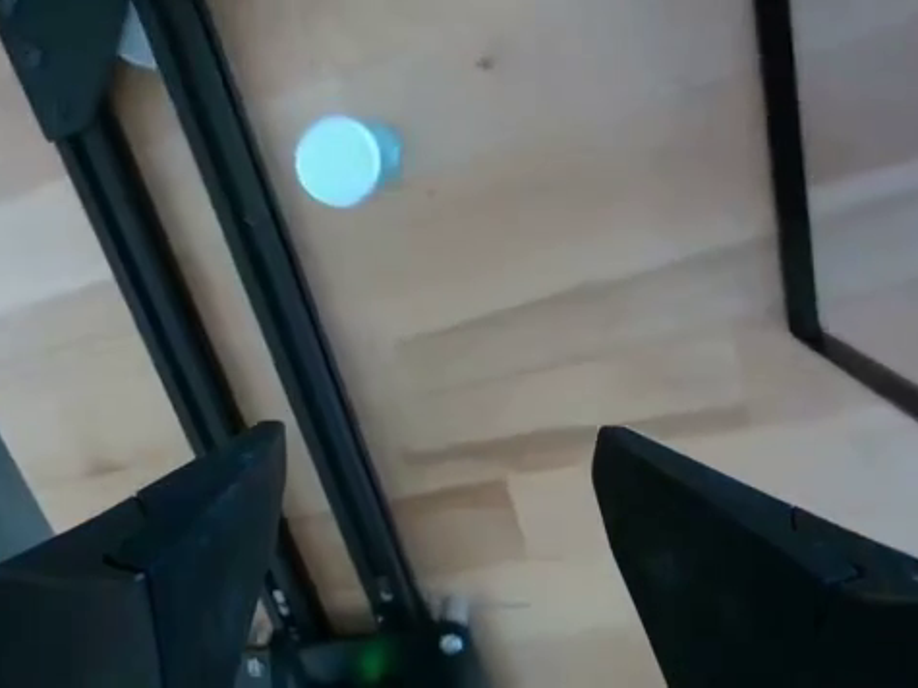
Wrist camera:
Query: Is the black frame rail at (833, 350) found on the right side of the jaws from the camera's view?
Result: Yes.
Query: What advance is still needed to bring the fingertips level with the black frame rail at (833, 350)?
Result: 13.4 centimeters ahead.
